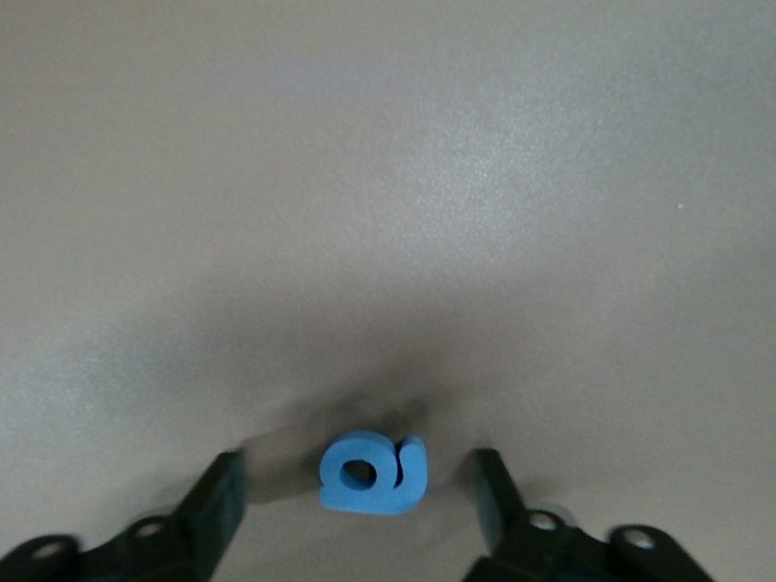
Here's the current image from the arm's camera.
Query: From the camera, how far is the curled blue letter located at (397, 490)? Answer in a sentence.
Result: I'd say 14.2 cm.
Query: More than 5.9 cm wide: is that true of the curled blue letter located at (397, 490)?
Result: No
